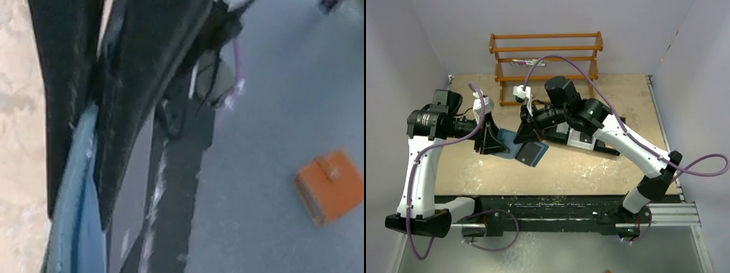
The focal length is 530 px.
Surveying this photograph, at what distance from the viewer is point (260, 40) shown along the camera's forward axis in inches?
31.31

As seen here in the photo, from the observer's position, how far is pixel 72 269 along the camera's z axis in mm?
107

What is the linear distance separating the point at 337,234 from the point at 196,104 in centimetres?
24.9

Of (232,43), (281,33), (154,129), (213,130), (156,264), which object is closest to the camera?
(156,264)

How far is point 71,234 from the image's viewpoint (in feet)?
0.355

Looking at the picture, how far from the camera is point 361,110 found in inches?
33.24

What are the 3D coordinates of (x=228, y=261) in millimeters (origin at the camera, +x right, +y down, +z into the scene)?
(52, 140, 587)

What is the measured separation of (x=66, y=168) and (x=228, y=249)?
50.1cm

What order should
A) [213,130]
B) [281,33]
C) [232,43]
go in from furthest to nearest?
[281,33] → [232,43] → [213,130]

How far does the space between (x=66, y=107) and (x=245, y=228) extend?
1.727 ft

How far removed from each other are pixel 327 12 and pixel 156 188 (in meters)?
0.492

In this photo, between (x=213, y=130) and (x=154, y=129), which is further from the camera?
(x=213, y=130)

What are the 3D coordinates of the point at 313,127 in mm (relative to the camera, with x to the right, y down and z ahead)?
(182, -10, 766)

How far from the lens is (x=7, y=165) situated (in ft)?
1.675

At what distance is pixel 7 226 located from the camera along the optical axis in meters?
0.482

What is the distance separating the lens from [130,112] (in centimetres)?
11.9

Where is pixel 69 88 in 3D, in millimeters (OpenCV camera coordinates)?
(-25, -10, 116)

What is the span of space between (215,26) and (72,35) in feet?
1.636

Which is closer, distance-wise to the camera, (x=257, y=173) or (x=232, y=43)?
(x=257, y=173)

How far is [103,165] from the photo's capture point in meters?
0.124

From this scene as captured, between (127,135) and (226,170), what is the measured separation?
53.1 cm

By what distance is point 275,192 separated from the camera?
0.672 meters

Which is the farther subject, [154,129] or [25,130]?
[154,129]
